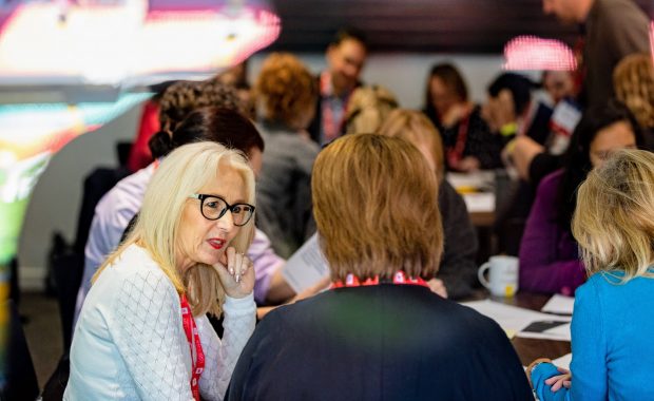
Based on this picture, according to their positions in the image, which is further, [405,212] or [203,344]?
[203,344]

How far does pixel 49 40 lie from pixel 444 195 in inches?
212

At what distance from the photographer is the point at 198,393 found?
6.39 ft

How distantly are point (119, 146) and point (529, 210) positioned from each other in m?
2.39

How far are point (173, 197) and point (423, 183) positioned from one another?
50 cm

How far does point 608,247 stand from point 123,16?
6677 mm

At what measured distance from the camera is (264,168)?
3.88m

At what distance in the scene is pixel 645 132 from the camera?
3273 millimetres

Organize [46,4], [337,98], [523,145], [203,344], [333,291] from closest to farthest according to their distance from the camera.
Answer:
[333,291] < [203,344] < [523,145] < [337,98] < [46,4]

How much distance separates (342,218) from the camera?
1.54 metres

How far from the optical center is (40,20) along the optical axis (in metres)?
7.33

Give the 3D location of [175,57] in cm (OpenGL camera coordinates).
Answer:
(-132, 124, -776)

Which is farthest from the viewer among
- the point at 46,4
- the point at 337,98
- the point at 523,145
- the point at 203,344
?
the point at 46,4

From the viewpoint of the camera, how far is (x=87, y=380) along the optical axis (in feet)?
5.62

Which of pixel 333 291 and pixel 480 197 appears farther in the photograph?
pixel 480 197

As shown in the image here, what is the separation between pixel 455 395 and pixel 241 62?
534 cm

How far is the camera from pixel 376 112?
383 centimetres

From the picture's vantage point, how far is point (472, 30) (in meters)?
8.05

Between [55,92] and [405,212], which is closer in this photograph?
[405,212]

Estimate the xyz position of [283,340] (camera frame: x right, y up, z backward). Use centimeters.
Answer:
(-7, -23, -147)

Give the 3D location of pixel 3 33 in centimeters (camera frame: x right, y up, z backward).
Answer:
(-272, 141, -750)

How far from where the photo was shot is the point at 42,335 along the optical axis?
16.5ft

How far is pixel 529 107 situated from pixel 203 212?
4.70 meters
